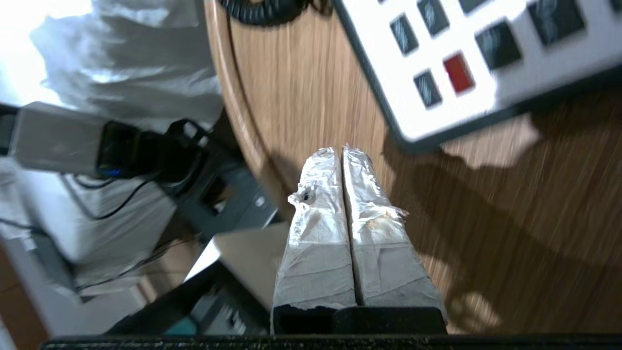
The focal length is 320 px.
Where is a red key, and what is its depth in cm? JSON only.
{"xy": [456, 72], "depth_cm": 10.6}
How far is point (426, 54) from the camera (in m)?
0.111
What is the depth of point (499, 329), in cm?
15.7
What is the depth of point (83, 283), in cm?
115.2
